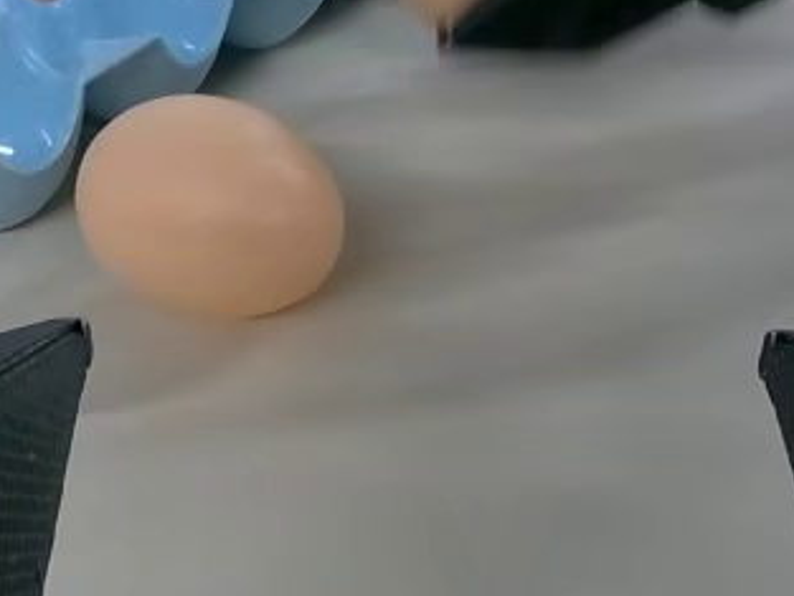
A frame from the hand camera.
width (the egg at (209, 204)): 0.048 m.
